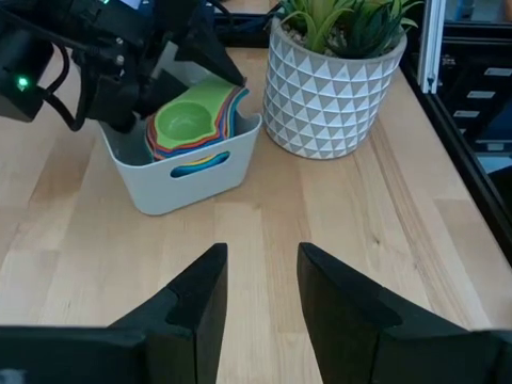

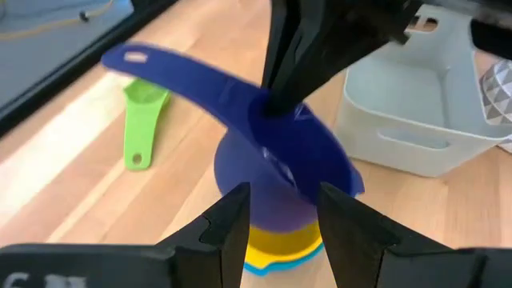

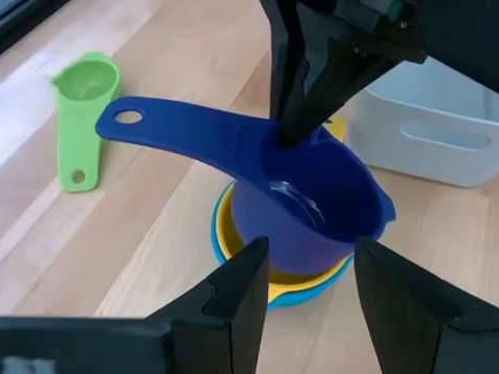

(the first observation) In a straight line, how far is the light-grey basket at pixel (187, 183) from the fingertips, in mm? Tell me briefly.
That's about 210 mm.
